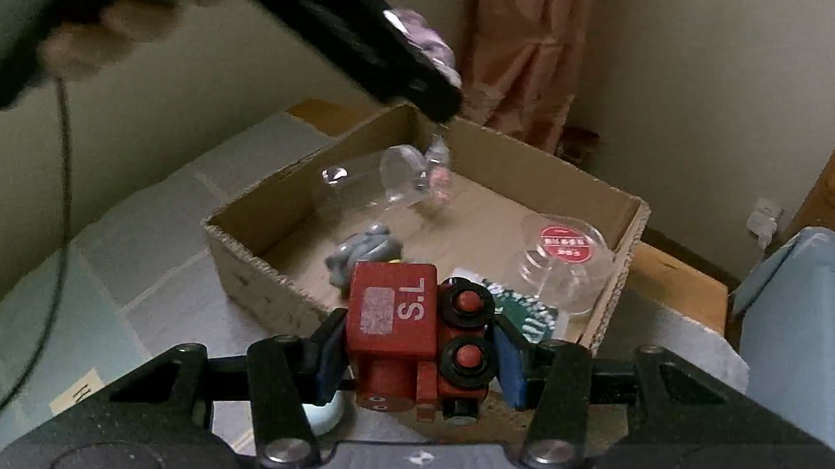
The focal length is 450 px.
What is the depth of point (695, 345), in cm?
32.9
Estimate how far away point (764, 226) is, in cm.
93.5
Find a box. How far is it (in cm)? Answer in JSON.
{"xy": [267, 241], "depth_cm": 33.7}
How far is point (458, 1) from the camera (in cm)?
84.3
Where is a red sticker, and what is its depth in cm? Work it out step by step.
Pixel: (564, 243)
Opposite edges: (540, 233), (592, 254)
Size in the image = √((592 - 540)² + (254 - 233)²) = 56 px
True size ≈ 4.3 cm
Depth = focal length · true size / size in the image = 450 · 4.3 / 56 = 34.6 cm
